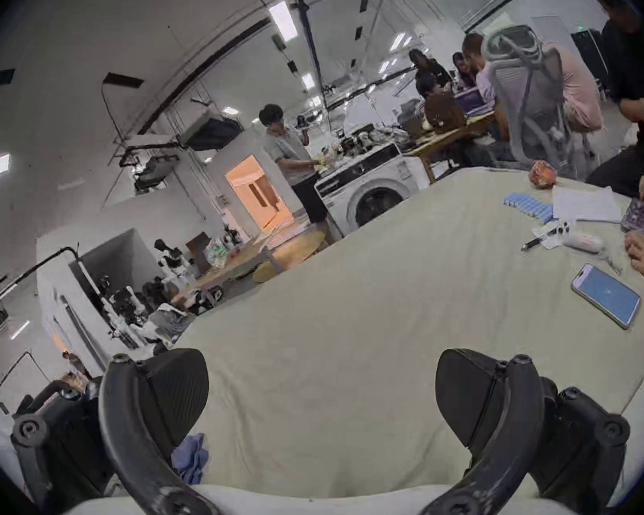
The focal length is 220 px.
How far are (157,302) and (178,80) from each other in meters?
5.429

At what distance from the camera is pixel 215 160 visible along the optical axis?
5.696m

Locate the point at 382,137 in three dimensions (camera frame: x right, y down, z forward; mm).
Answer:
(445, -871, 1420)

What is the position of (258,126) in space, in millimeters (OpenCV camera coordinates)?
(-1829, -3727, 5432)

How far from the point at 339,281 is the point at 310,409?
1.499 feet

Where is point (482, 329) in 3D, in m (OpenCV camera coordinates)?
(0.276, 0.128, 0.307)

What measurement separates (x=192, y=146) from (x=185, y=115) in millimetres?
2252

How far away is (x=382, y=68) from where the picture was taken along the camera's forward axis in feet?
19.074

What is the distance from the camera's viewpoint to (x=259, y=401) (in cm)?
44.8

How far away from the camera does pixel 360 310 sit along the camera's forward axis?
0.561 meters

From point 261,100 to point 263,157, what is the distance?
1.932 m

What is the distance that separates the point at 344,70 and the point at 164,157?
21.664 feet

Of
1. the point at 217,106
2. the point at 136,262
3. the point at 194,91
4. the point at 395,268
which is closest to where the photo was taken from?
the point at 395,268

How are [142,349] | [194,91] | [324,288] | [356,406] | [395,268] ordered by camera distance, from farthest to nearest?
[194,91] → [142,349] → [324,288] → [395,268] → [356,406]

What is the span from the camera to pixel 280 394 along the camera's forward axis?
17.41 inches

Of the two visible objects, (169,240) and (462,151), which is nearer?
(462,151)

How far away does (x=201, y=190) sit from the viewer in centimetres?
546.1

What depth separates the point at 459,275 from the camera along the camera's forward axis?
1.460ft

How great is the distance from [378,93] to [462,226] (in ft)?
26.939

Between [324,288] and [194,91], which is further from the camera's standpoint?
[194,91]

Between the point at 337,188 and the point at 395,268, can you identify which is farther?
the point at 337,188

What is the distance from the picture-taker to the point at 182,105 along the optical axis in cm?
492.9

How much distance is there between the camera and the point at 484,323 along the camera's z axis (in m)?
0.313
